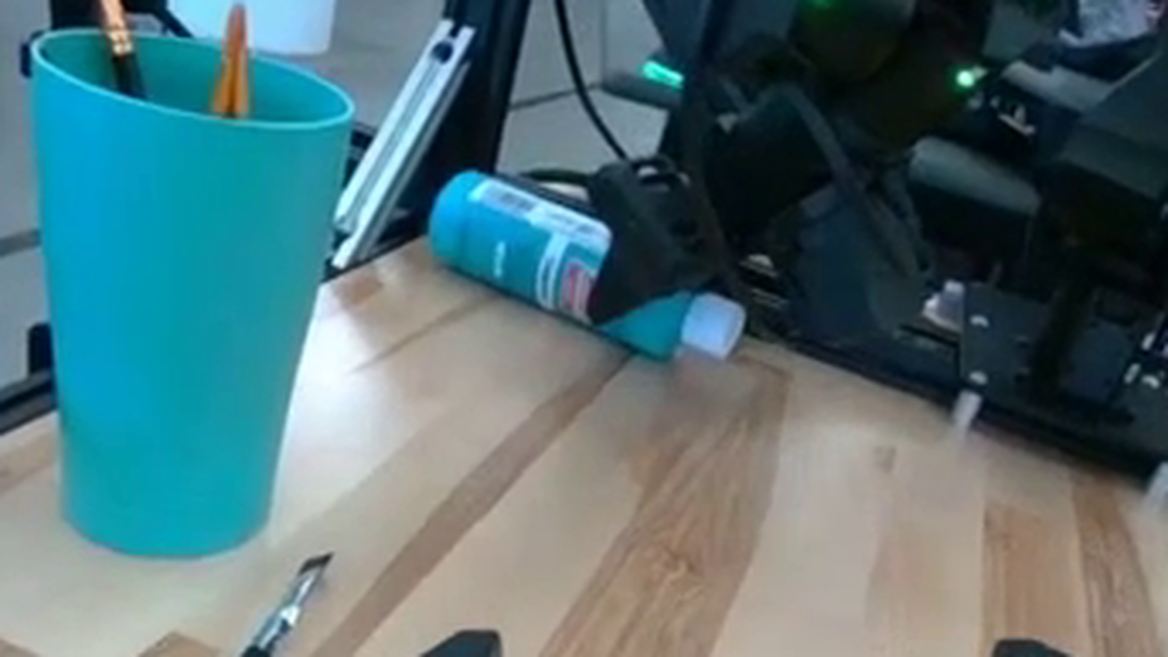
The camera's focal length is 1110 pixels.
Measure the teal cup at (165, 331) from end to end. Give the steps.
Actual span ≈ 14.2 cm
Endpoints: (141, 551), (198, 44)
Span in the image = √((198 − 141)² + (551 − 44)²) = 510 px
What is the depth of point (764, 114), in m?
0.44
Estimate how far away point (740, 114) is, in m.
0.45
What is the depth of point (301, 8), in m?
3.84
